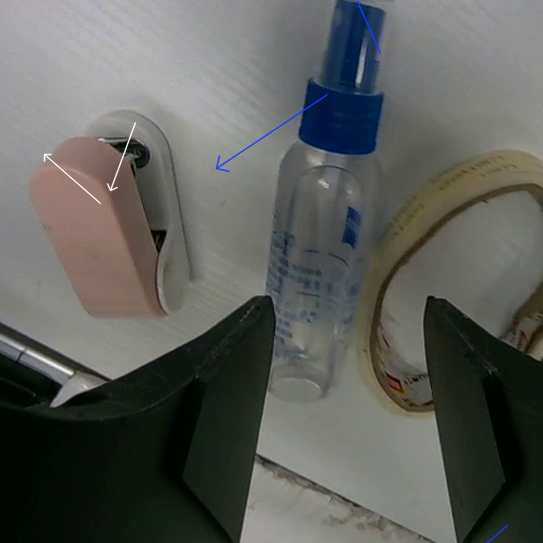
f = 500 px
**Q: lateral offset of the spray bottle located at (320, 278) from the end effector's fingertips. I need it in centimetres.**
left 0.8 cm

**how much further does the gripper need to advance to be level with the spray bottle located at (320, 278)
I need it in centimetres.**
1.1 cm

